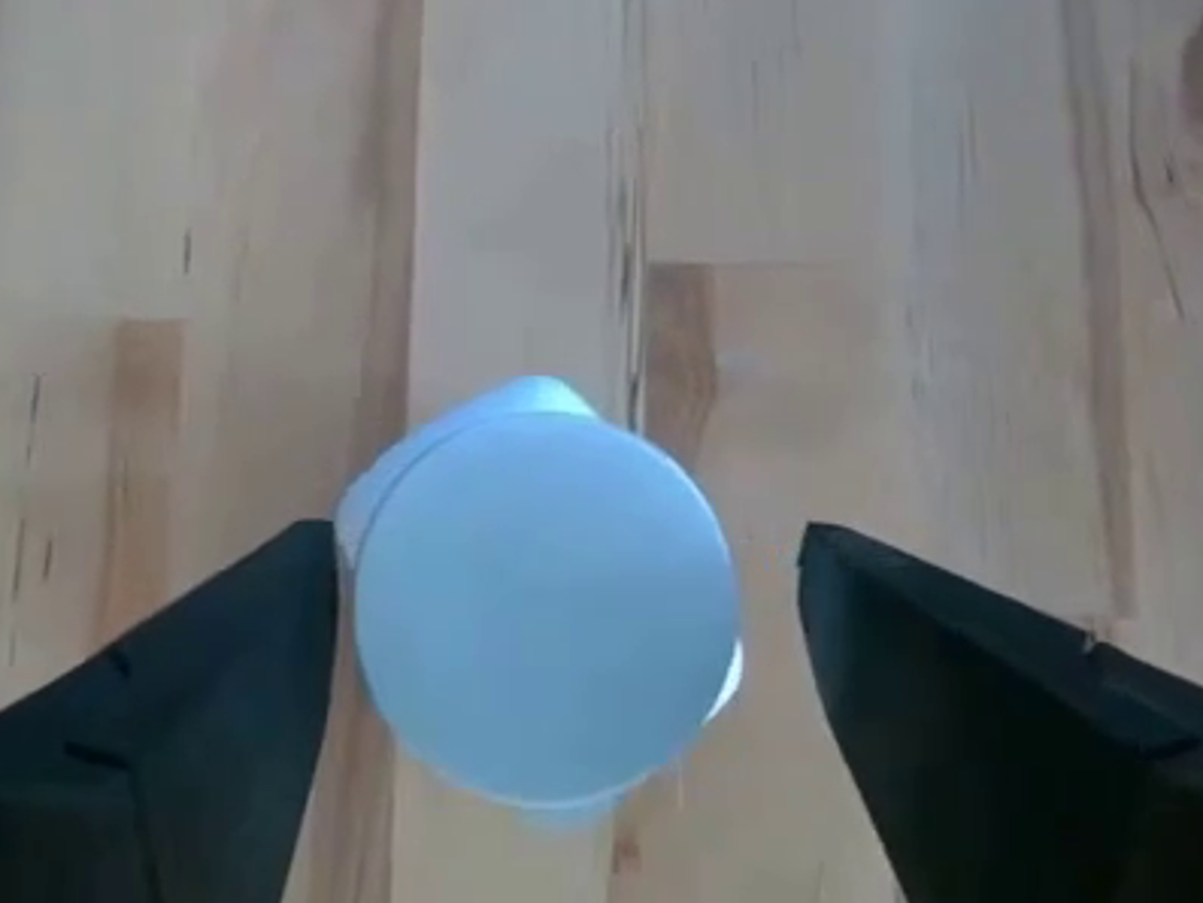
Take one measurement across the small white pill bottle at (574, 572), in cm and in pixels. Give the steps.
True size ≈ 3.8 cm
Endpoints: (382, 715), (696, 482)
Size in pixels = sqrt((696 - 382)^2 + (715 - 482)^2) = 391 px
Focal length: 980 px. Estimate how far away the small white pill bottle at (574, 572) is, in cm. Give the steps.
Depth = focal length * true size / size in pixels = 980 * 3.8 / 391 = 9.5 cm
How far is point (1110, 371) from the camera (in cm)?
18.0
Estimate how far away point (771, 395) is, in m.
0.18
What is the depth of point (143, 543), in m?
0.18
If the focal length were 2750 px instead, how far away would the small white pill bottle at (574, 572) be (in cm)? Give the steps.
Depth = focal length * true size / size in pixels = 2750 * 3.8 / 391 = 26.7 cm
